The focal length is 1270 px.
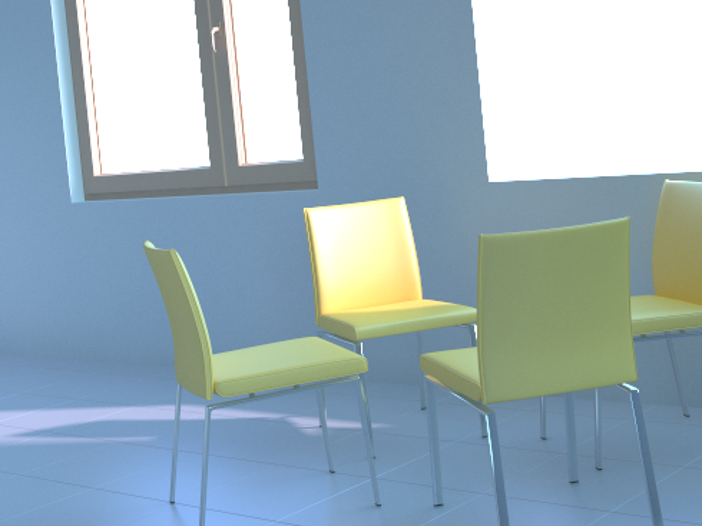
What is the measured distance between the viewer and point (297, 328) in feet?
16.1

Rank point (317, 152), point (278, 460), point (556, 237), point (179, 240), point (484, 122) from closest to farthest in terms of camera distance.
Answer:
1. point (556, 237)
2. point (278, 460)
3. point (484, 122)
4. point (317, 152)
5. point (179, 240)

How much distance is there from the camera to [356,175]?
4.61 meters

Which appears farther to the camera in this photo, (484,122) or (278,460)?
(484,122)

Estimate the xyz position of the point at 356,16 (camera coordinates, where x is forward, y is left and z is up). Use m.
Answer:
(4.50, -0.02, 0.88)

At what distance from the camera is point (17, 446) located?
13.9 ft

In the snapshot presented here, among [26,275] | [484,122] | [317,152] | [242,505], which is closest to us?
[242,505]

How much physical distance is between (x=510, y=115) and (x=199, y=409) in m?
1.50

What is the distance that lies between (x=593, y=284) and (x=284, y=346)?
0.98 meters

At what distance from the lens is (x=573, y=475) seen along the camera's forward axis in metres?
3.27

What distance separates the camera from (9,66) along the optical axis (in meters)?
5.84

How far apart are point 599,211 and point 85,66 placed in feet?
8.59

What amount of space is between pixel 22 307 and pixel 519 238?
152 inches

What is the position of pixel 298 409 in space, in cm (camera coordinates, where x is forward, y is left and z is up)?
(439, 18, -49)

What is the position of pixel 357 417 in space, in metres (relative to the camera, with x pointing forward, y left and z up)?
(4.19, -0.02, -0.50)

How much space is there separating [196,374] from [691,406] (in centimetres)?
163

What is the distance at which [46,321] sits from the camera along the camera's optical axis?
5917 mm

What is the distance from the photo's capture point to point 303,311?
4.88m

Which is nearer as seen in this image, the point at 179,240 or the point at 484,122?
the point at 484,122

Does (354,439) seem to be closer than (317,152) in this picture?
Yes

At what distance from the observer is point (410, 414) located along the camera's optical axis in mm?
4158

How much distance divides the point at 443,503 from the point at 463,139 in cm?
149

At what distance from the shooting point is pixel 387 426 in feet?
13.2
